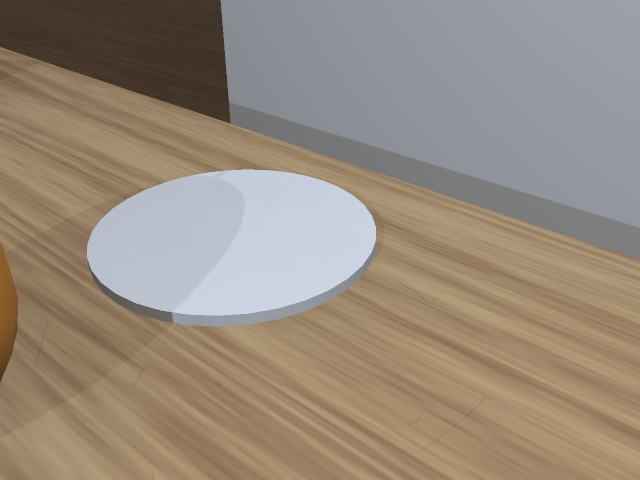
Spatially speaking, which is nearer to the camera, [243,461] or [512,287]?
[243,461]

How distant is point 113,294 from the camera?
0.667 feet

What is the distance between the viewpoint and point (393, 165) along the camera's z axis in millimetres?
710

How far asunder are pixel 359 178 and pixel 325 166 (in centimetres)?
1.9

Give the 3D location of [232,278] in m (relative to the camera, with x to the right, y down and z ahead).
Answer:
(-0.028, 0.012, 0.208)

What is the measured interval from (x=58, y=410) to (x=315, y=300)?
7.8 centimetres

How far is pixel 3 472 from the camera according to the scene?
14.9 cm

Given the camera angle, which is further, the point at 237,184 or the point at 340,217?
the point at 237,184

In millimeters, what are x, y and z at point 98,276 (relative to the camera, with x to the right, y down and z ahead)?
(-71, 12, 210)

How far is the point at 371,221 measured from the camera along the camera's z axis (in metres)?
0.240

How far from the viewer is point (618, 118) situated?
0.535m

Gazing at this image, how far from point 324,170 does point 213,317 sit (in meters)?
0.114

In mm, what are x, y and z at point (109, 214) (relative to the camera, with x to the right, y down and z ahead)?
(-79, -10, 246)

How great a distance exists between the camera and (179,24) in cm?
371.6

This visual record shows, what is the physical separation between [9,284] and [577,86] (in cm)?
50.9

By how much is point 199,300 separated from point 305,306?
32 mm

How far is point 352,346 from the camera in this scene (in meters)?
0.186

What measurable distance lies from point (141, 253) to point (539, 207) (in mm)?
476

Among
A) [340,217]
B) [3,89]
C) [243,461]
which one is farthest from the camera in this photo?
[3,89]

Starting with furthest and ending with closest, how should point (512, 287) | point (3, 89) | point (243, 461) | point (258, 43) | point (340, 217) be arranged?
point (258, 43) → point (3, 89) → point (340, 217) → point (512, 287) → point (243, 461)

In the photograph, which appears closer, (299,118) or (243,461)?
(243,461)

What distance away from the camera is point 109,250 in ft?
0.733

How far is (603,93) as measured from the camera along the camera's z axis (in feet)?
1.756
